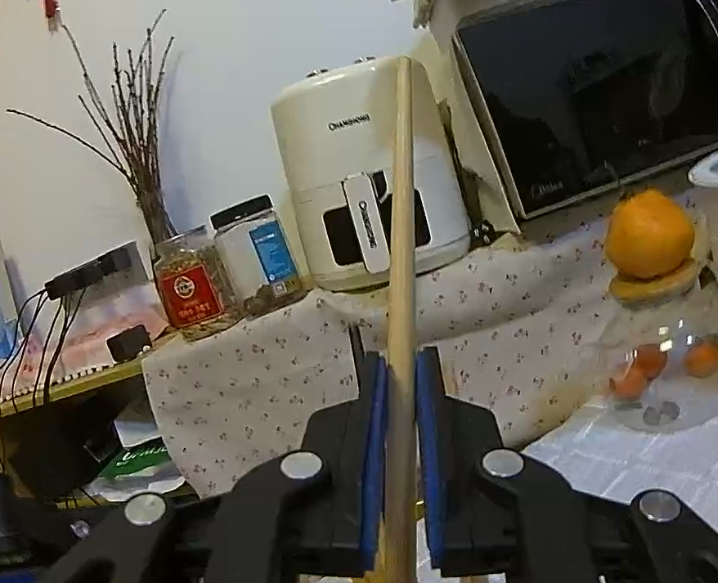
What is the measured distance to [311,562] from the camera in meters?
0.069

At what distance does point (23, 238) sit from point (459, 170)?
96.9 centimetres

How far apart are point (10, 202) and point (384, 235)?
94.2 cm

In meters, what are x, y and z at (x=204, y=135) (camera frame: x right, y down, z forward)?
(-0.300, -0.292, 0.902)

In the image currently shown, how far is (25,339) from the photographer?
934mm

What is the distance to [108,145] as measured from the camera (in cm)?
91.5

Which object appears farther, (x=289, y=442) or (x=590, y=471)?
(x=289, y=442)

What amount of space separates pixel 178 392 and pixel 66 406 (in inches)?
13.93

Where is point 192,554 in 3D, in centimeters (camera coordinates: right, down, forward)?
(-2.6, 4.1, 6.7)

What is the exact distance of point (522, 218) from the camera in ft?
1.956

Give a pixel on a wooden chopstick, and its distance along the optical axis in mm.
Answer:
[403, 208], 172 mm

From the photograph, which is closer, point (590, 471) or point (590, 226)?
point (590, 471)

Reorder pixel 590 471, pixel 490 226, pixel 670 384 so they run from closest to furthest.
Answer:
pixel 590 471, pixel 670 384, pixel 490 226

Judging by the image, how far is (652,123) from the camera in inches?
20.32

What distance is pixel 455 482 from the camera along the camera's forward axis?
78 millimetres

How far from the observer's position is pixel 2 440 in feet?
2.647

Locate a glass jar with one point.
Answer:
[665, 364]

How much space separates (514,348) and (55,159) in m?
0.986

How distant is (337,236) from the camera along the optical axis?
649mm

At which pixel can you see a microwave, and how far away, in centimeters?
(624,94), 51.1 centimeters
